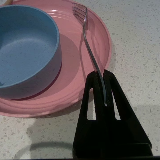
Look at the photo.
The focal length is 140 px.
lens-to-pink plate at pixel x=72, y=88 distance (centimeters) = 20.0
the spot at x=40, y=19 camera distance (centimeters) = 19.8
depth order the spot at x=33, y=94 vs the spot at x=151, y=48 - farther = spot at x=151, y=48
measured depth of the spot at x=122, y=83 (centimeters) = 21.2
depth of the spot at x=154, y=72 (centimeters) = 21.8
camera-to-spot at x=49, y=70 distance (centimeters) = 16.8
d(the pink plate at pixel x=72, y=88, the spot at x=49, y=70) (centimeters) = 4.7
